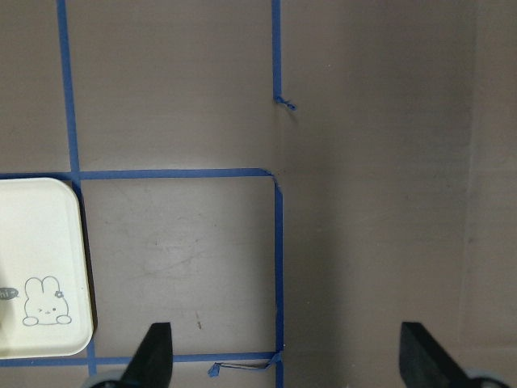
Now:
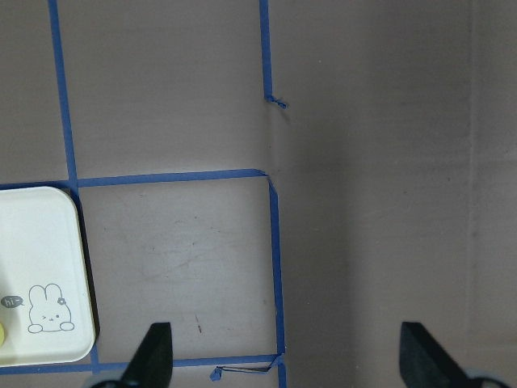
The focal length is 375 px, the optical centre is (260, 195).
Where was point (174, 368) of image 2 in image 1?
[173, 365]
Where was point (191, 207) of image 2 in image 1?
[195, 204]
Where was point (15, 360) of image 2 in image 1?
[8, 352]
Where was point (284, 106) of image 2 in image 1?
[293, 107]
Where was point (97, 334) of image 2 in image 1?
[94, 328]
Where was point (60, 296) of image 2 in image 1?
[58, 289]
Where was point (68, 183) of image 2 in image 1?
[70, 175]
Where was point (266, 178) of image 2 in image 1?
[272, 178]
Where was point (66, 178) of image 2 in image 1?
[68, 170]
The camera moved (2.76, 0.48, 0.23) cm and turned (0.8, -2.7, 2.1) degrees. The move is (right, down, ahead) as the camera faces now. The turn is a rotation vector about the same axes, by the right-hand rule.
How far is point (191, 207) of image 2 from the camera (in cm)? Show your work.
In image 1: (195, 204)
Lens distortion: small
Corrected for the turn = (195, 204) rotated by (-0.8, 2.7, -2.1) degrees = (214, 211)
Parallax in x = 214 - 191 = 23 px
Pixels from centre = 214 - 260 = -46 px
Depth = (focal length × move right - pixels from centre × move ahead) / parallax = (375 × 2.76 - (-46) × 0.23) / 23 = (1035 - (-10.58)) / 23 = 1045.58 / 23 = 45.5 cm
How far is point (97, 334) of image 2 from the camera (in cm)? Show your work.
In image 1: (94, 328)
Lens distortion: small
Corrected for the turn = (94, 328) rotated by (-0.8, 2.7, -2.1) degrees = (119, 337)
Parallax in x = 119 - 97 = 22 px
Pixels from centre = 119 - 260 = -141 px
Depth = (focal length × move right - pixels from centre × move ahead) / parallax = (375 × 2.76 - (-141) × 0.23) / 22 = (1035 - (-32.43)) / 22 = 1067.43 / 22 = 48.5 cm
